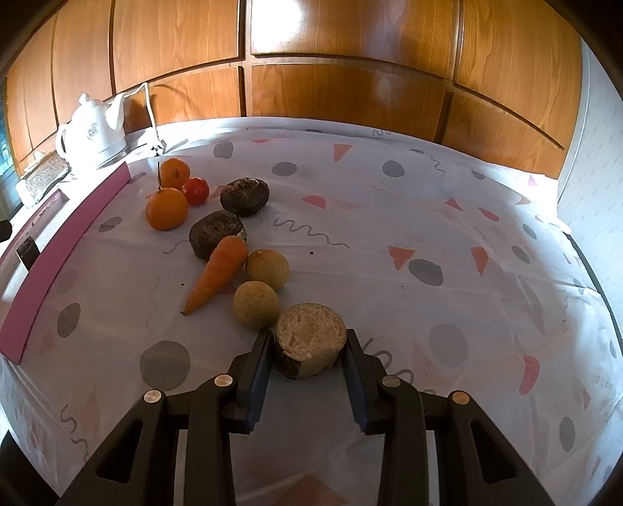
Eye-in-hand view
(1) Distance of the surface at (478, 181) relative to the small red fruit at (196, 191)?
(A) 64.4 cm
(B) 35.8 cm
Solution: (B)
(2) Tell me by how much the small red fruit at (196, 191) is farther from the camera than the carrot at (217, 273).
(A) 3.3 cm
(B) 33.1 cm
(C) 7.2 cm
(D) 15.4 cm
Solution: (C)
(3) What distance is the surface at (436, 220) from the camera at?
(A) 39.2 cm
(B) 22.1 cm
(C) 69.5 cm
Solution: (B)
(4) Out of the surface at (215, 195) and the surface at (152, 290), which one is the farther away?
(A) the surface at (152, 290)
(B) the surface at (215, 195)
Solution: (B)
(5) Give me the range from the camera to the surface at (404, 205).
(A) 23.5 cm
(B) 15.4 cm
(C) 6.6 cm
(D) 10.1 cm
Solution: (A)
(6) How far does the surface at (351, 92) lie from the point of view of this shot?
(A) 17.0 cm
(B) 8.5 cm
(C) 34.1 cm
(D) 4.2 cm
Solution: (C)
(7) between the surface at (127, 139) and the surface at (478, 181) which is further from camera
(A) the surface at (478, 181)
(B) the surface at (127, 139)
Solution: (B)
